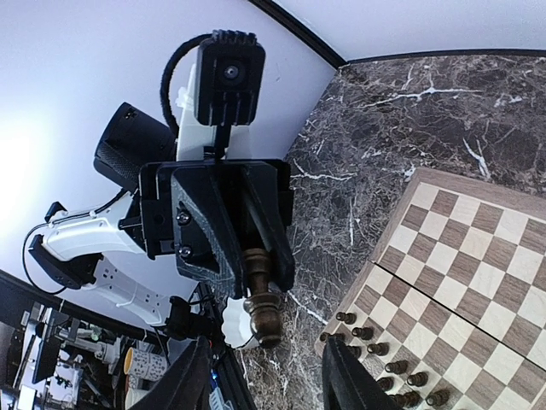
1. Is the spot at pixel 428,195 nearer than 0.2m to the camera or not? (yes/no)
No
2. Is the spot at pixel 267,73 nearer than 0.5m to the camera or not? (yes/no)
No
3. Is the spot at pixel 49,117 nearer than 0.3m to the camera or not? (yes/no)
No
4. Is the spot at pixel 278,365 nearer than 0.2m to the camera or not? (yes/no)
No
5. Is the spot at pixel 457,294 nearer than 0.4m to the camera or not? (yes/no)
Yes
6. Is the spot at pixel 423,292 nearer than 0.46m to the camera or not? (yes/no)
Yes
